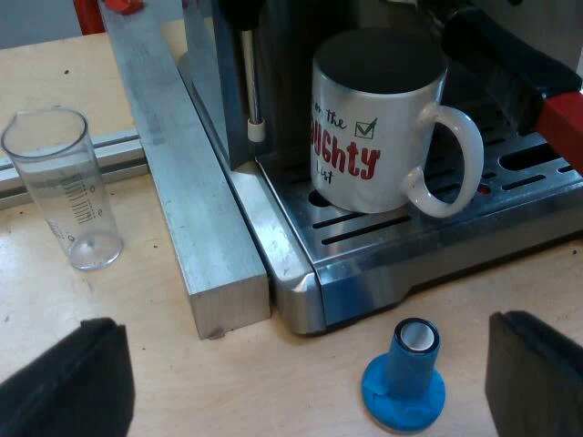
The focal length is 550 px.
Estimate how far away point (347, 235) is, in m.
0.37
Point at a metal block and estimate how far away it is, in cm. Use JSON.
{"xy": [191, 209], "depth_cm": 39.1}
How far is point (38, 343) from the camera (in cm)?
37.7
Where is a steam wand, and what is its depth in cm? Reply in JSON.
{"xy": [253, 82], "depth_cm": 36.5}
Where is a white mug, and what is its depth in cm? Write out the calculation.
Pixel: (378, 127)
Edge pixels: (395, 207), (400, 34)
Size in the image = sqrt((400 - 395)^2 + (207 - 34)^2) = 173 px
True size: about 11.1 cm
Depth = focal length * true size / size in the image = 550 * 11.1 / 173 = 35.3 cm
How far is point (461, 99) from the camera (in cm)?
45.8
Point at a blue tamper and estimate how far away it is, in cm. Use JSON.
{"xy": [405, 378], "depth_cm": 31.0}
